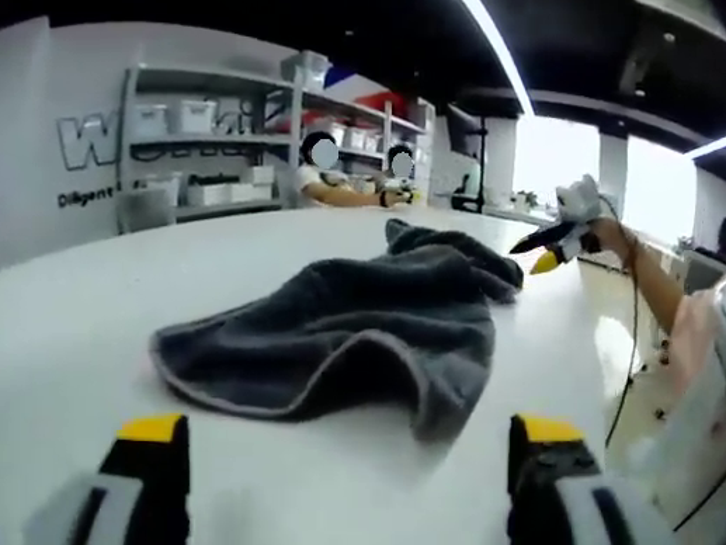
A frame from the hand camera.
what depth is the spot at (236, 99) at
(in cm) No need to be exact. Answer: 242 cm.
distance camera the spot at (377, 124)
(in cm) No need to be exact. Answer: 413 cm.
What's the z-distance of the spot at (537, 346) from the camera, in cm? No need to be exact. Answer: 27 cm.
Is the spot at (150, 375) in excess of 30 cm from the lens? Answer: No.
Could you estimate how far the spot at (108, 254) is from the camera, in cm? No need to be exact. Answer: 52 cm.
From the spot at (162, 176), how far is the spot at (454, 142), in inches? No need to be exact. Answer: 84 in.
